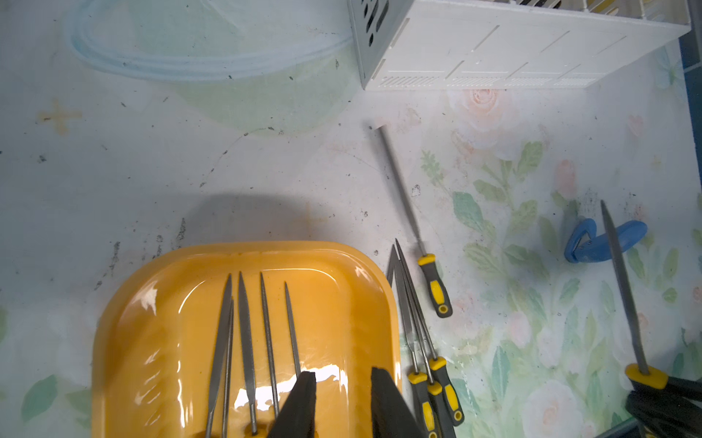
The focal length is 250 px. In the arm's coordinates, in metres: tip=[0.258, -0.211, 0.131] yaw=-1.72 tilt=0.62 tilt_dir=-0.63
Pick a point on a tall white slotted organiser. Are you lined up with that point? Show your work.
Tall white slotted organiser: at (427, 44)
Spot straight below the gripper: (299, 308)
Offset right in the image ≈ 0.092 m
Offset up in the image ≈ 0.198 m
Image right, in the arm's axes = (cos(yaw), sin(yaw)) = (cos(-1.72), sin(-1.72)) = (-0.149, -0.989)
Image up, in the arm's axes = (-sin(yaw), cos(yaw)) = (0.989, -0.149)
Move = offset right × image right + offset up × image up = 0.092 × (-0.149, -0.989) + 0.198 × (0.989, -0.149) = (0.182, -0.120) m
Target = tip + move = (0.258, -0.211) + (0.182, -0.120) = (0.440, -0.331) m
Distance to move = √(0.182² + (-0.120)²) = 0.218 m
Lined up (within 0.02 m)? 0.218 ≥ 0.02, so no
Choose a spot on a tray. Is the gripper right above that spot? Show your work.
Tray: at (157, 329)
Spot straight below the gripper: (299, 308)
Offset right in the image ≈ -0.098 m
Offset up in the image ≈ -0.004 m
Image right, in the arm's axes = (cos(yaw), sin(yaw)) = (cos(-1.72), sin(-1.72)) = (-0.149, -0.989)
Image up, in the arm's axes = (-sin(yaw), cos(yaw)) = (0.989, -0.149)
Move = offset right × image right + offset up × image up = -0.098 × (-0.149, -0.989) + (-0.004) × (0.989, -0.149) = (0.011, 0.098) m
Target = tip + move = (0.258, -0.211) + (0.011, 0.098) = (0.269, -0.113) m
Distance to move = √(0.011² + 0.098²) = 0.099 m
Lined up (within 0.02 m)? 0.099 ≥ 0.02, so no
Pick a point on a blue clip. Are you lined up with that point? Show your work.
Blue clip: at (588, 251)
Spot straight below the gripper: (299, 308)
Offset right in the image ≈ 0.333 m
Offset up in the image ≈ 0.045 m
Image right, in the arm's axes = (cos(yaw), sin(yaw)) = (cos(-1.72), sin(-1.72)) = (-0.149, -0.989)
Image up, in the arm's axes = (-sin(yaw), cos(yaw)) = (0.989, -0.149)
Move = offset right × image right + offset up × image up = 0.333 × (-0.149, -0.989) + 0.045 × (0.989, -0.149) = (-0.005, -0.336) m
Target = tip + move = (0.258, -0.211) + (-0.005, -0.336) = (0.253, -0.547) m
Distance to move = √((-0.005)² + (-0.336)²) = 0.336 m
Lined up (within 0.02 m)? 0.336 ≥ 0.02, so no
